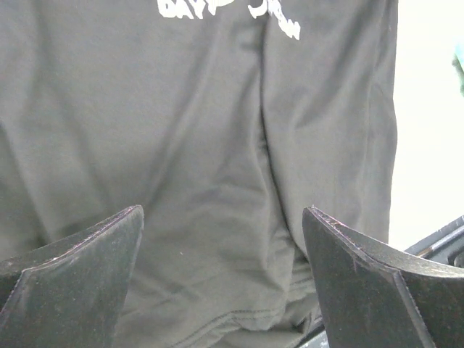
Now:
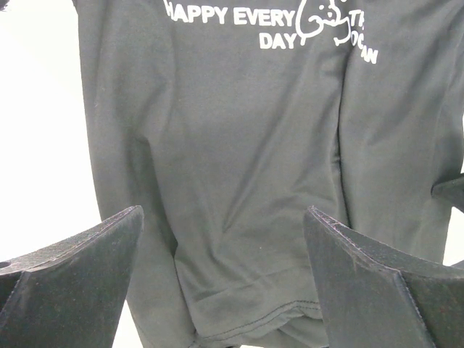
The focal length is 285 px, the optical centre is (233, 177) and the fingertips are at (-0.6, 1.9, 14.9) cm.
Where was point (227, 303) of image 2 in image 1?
[139, 325]
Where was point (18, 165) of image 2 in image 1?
out of view
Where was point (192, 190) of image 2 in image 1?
[82, 186]
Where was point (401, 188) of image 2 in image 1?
[337, 174]
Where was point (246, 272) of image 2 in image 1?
[162, 284]
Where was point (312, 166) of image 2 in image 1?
[235, 152]
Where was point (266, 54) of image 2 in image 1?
[169, 22]
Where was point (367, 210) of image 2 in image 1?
[302, 200]
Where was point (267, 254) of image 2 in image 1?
[189, 260]
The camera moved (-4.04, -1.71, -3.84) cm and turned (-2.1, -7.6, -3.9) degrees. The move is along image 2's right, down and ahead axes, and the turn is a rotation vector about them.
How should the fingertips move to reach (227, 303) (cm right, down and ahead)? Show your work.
In image 1: (139, 325)
Lens distortion: small
Corrected for the turn = (139, 325) rotated by (2.1, 7.6, 3.9) degrees = (172, 302)
Parallax in x = 172 - 227 = -55 px
Pixels from centre = 172 - 233 = -61 px
Depth = (focal length * move right - pixels from centre * move ahead) / parallax = (285 * (-4.04) - (-61) * (-3.84)) / (-55) = (-1151.4 - 234.24) / (-55) = -1385.64 / (-55) = 25.2 cm
Right of the camera = (x - centre x) * depth / focal length = (227 - 233) * 25.2 / 285 = -0.5 cm
Down from the camera = (y - centre y) * depth / focal length = (303 - 177) * 25.2 / 285 = 11.1 cm
Offset = (right, down, depth) - fingertips = (-0.5, 11.1, 25.2) - (-0.6, 1.9, 14.9) = (0.1, 9.2, 10.3) cm
If I closed now, would that point be between the fingertips? no
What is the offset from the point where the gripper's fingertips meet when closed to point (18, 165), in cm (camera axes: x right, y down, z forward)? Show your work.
In image 1: out of view, so can't triangulate
Depth by eye ~ 20.8 cm
Right of the camera ~ -16.0 cm
Down from the camera ~ -0.9 cm
Offset = (right, down, depth) - fingertips = (-16.0, -0.9, 20.8) - (-0.6, 1.9, 14.9) = (-15.4, -2.8, 5.9) cm
If I closed now, would that point be between the fingertips? no
